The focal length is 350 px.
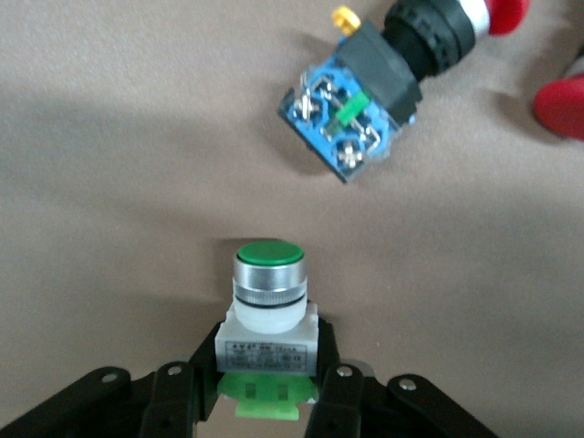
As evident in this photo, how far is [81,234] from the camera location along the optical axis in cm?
14.3

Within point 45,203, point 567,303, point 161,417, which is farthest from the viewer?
point 567,303

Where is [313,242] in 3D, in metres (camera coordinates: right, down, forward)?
(0.008, 0.008, 0.148)

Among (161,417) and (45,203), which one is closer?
(161,417)

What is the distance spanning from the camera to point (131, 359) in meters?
0.157

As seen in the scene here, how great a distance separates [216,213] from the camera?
0.472ft

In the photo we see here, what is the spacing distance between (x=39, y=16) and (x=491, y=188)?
7.21 inches

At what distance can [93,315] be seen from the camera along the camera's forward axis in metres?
0.151

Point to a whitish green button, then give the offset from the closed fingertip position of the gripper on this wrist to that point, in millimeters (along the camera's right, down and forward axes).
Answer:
(266, 315), offset (0, -29, -37)

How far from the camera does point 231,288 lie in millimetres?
151

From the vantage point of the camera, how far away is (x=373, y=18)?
13.0 centimetres

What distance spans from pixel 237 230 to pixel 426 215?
7.9cm

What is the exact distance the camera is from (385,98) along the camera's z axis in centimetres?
10.8

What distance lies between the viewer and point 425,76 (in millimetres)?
116

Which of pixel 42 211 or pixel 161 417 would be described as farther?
pixel 42 211

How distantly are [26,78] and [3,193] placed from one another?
4.6 cm

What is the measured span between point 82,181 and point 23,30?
0.181 feet

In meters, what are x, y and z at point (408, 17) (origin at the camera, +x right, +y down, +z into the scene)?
(0.034, -0.062, 0.106)
